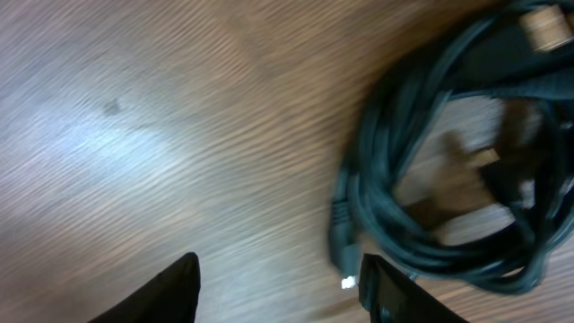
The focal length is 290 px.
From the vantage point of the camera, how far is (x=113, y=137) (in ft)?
0.513

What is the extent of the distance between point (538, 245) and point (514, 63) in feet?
0.268

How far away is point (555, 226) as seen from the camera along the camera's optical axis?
0.132m

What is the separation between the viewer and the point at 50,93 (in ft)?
0.492

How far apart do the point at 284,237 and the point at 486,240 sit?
0.340 ft

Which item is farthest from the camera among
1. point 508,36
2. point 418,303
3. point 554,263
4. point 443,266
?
point 554,263

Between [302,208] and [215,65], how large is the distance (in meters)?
0.088

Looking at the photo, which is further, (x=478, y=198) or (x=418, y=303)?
(x=478, y=198)

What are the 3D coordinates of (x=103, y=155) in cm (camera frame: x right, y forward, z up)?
(-10.1, 16.1, 0.3)

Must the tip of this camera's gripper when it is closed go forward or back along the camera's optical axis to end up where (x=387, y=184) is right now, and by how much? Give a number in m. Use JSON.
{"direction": "forward", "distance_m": 0.042}

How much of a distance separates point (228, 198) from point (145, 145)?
53mm

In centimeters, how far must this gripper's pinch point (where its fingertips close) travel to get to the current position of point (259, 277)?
10.0

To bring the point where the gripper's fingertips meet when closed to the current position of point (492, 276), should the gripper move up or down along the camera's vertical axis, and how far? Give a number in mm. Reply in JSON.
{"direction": "down", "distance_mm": 20}

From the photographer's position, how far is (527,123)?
5.39 inches

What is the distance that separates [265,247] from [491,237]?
118 millimetres

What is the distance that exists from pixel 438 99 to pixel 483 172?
4.8 cm

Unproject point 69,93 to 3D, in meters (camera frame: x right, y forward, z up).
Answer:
(-0.111, 0.149, 0.035)

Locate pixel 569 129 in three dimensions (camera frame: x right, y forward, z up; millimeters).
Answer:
(127, 129, 14)

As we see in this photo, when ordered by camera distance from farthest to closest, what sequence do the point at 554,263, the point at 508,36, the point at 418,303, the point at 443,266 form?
the point at 554,263 > the point at 443,266 > the point at 508,36 > the point at 418,303

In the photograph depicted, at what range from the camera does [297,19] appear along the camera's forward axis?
0.421ft

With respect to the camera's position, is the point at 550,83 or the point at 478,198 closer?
the point at 550,83

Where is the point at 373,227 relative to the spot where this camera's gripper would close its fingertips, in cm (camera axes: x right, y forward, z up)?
(4.5, 4.9, 0.2)

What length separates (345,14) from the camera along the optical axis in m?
0.126

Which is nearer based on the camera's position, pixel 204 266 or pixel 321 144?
pixel 321 144

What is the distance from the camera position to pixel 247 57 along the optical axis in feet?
0.446

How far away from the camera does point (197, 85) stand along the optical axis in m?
0.143

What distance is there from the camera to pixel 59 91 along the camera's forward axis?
0.149 meters
